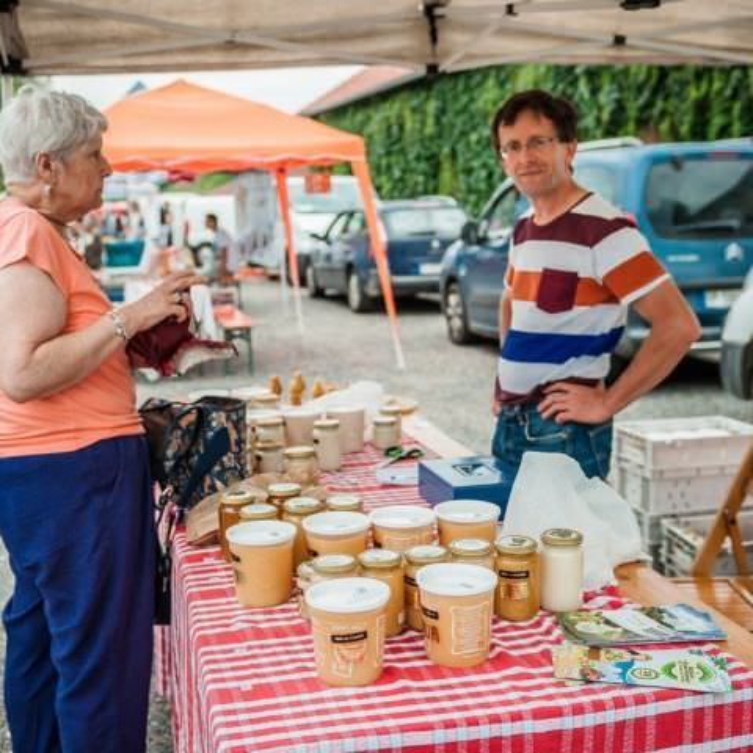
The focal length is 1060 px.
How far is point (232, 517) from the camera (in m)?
2.37
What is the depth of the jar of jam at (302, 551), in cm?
226.0
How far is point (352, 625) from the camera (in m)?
1.69
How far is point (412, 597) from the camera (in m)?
1.91
